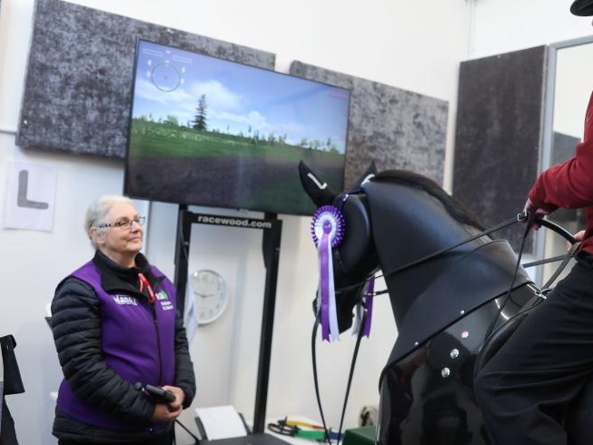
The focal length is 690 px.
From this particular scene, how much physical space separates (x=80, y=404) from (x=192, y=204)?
1108mm

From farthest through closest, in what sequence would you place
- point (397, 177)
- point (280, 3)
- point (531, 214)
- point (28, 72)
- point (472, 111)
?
point (472, 111), point (280, 3), point (28, 72), point (397, 177), point (531, 214)

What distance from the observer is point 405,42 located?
4.32 metres

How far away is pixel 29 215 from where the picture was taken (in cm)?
296

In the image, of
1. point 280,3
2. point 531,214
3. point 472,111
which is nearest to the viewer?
point 531,214

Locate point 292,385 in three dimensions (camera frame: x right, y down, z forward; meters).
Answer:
(-0.02, 0.90, 3.82)

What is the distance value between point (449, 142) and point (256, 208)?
1768mm

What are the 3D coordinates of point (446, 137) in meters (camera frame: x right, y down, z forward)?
(0.96, -0.54, 4.44)

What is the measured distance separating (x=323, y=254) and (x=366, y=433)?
146 cm

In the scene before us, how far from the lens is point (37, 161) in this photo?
9.78ft

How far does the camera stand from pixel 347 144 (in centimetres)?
388

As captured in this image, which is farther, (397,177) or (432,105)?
(432,105)

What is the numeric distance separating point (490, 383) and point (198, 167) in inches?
76.3

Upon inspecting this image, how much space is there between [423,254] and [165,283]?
44.2 inches

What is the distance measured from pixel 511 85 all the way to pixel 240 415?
8.34 ft

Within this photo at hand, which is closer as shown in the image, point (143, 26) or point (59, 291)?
point (59, 291)

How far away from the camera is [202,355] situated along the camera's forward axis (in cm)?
347

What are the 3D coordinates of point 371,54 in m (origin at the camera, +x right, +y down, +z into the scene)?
(0.45, -1.01, 4.16)

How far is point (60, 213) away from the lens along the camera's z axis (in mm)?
3053

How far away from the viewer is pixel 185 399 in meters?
2.44

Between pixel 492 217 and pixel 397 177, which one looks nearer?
pixel 397 177

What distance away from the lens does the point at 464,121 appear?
4.48m

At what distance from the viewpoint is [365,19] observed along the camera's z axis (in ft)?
13.5
